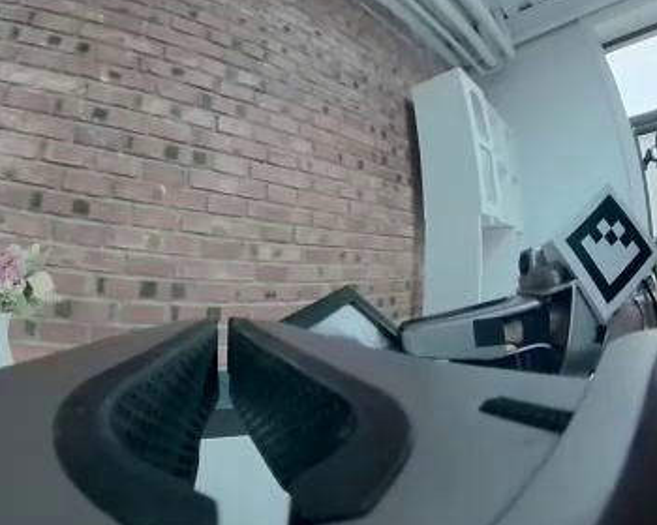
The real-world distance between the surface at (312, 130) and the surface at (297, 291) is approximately 57.2 centimetres.
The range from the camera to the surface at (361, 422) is 5.8 centimetres.
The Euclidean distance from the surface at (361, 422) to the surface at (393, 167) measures 140.0 centimetres.
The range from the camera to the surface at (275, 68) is 83.7 centimetres.
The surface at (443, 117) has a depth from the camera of 130.5 centimetres.
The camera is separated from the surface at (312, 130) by 96.9 centimetres.
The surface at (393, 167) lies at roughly 134.3 centimetres from the camera.
